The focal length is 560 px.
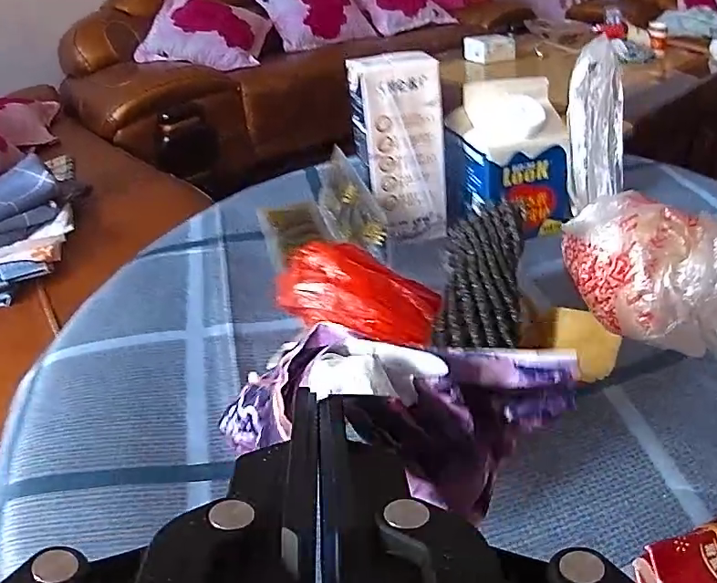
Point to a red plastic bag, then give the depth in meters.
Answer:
(360, 292), 0.257 meters

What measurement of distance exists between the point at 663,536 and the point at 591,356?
87 mm

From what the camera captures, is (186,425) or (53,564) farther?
(186,425)

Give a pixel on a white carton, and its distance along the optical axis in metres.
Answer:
(401, 141), 0.364 metres

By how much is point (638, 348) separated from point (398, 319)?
5.87 inches

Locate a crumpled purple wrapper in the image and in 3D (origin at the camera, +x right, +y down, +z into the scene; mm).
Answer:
[452,406], at (21, 25, 121)

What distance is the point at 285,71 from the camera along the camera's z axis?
192.3 cm

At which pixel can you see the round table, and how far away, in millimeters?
[150, 433], 261 millimeters

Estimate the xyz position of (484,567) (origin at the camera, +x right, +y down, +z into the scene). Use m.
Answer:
(0.018, 0.038, 0.069)

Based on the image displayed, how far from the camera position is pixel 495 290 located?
24.2 centimetres

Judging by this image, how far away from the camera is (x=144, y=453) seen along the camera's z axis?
0.25m

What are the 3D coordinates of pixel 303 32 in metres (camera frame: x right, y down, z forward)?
(-0.223, -1.101, 2.215)

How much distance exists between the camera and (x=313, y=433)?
10.4 cm

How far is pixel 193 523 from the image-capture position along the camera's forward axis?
0.249 feet

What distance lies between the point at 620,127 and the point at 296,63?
202.5 cm

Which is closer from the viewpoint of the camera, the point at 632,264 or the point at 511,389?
the point at 511,389

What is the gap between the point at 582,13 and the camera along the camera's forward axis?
2603 mm

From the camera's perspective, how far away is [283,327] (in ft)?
1.08

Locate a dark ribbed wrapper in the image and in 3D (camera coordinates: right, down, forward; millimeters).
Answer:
(483, 274), at (57, -8, 253)

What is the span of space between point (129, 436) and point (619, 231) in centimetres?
23.6

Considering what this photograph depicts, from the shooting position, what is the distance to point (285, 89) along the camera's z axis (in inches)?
74.73

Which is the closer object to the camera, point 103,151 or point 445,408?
point 445,408
